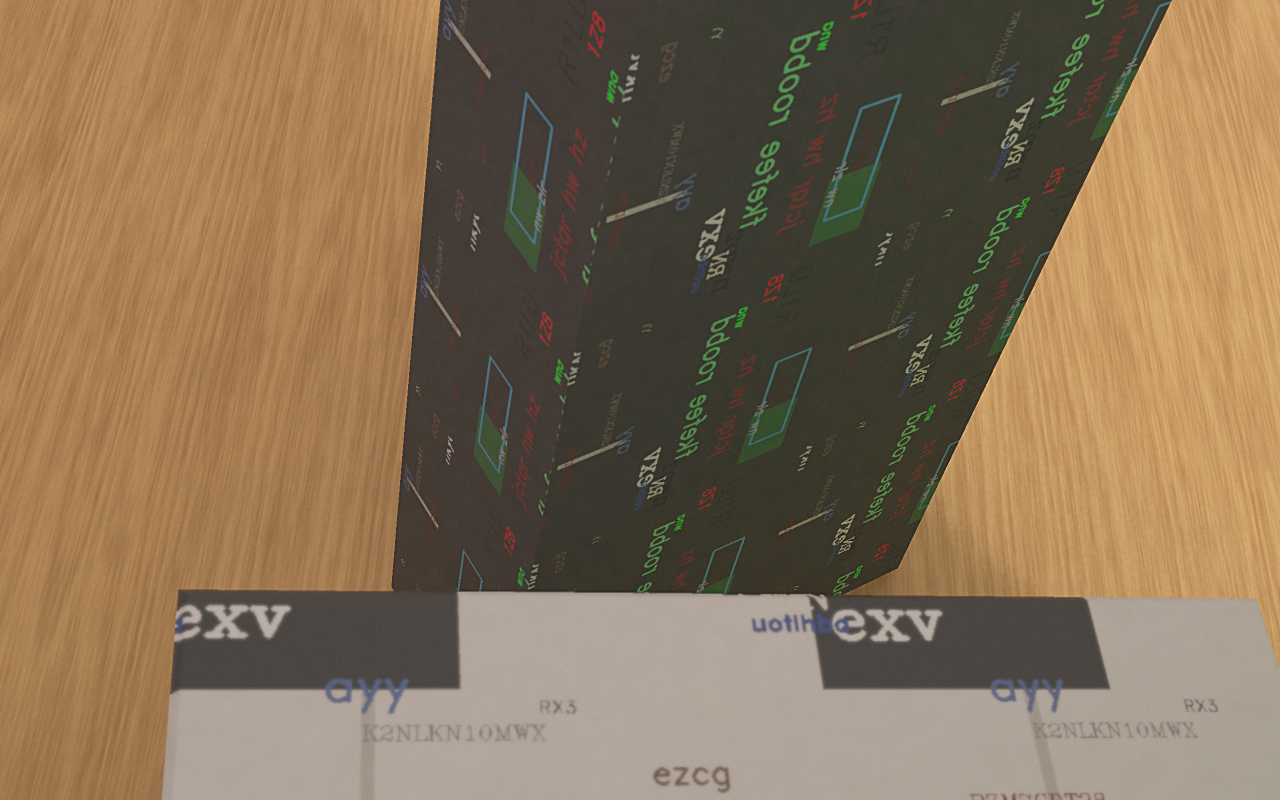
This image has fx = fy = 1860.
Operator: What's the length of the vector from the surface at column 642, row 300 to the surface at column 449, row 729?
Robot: 0.100 meters
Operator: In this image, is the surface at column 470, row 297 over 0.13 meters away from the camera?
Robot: yes
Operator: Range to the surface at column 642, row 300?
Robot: 0.234 meters
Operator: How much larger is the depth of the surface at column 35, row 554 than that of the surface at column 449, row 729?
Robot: 0.194 meters
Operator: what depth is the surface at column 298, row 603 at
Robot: 0.146 meters
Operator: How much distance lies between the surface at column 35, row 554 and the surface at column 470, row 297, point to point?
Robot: 0.123 meters
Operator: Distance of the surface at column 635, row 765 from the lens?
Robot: 0.142 meters
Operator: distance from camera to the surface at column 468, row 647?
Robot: 0.146 meters
